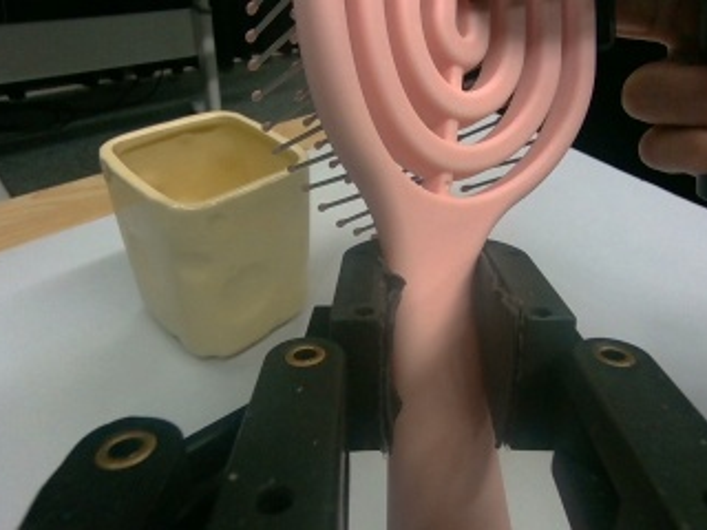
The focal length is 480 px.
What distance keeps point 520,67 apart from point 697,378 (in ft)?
1.02

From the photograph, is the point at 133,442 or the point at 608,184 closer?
the point at 133,442

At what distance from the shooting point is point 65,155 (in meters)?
1.60

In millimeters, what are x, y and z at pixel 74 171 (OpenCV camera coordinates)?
(-861, -292, 1533)

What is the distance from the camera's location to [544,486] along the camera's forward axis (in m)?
0.24

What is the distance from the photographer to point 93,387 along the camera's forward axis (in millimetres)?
265

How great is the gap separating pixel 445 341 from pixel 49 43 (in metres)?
1.72

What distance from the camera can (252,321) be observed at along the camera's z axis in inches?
10.86

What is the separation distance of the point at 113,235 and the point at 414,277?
330mm

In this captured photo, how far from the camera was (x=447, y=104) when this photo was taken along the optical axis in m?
0.09

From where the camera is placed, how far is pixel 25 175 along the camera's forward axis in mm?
1488

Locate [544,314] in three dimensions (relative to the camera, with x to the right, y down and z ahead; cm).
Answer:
(3.1, 0.8, 7.5)

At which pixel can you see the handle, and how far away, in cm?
[438, 365], 9.0 cm

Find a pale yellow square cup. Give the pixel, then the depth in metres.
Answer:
(210, 237), 0.221 metres

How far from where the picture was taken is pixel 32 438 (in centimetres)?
24.2

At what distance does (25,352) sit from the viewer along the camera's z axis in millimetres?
279

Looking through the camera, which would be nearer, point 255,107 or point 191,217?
point 191,217

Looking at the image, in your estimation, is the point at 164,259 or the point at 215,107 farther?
the point at 215,107

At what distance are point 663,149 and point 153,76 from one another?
2281 millimetres
